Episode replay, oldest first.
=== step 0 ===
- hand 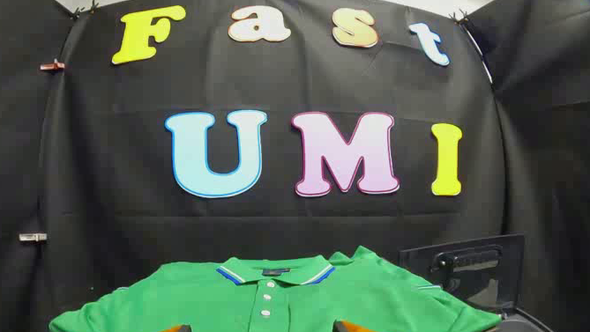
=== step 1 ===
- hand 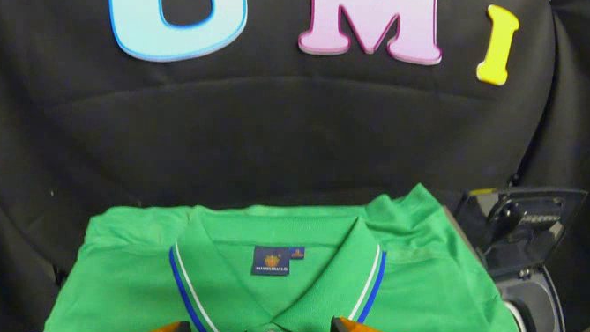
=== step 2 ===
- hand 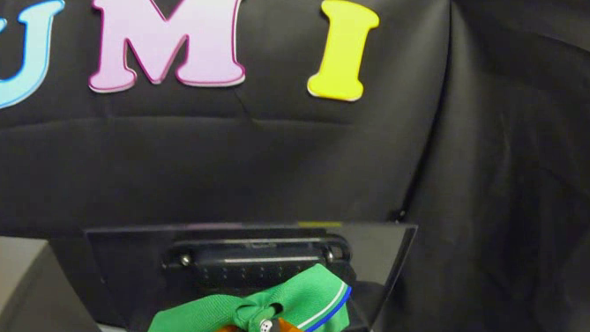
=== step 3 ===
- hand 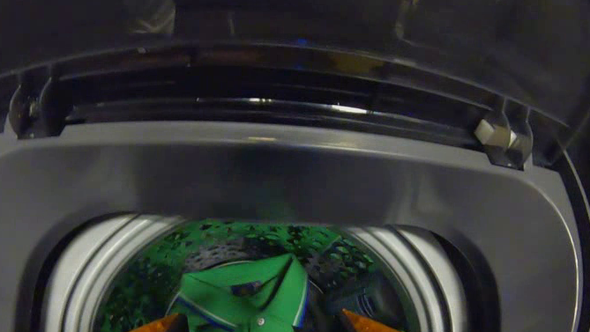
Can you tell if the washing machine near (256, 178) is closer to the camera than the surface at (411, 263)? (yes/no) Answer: yes
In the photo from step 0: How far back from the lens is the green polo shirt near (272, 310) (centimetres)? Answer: 24.2 cm
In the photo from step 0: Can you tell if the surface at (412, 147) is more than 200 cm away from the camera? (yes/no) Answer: no
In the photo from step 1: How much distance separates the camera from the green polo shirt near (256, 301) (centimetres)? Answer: 17.3 cm
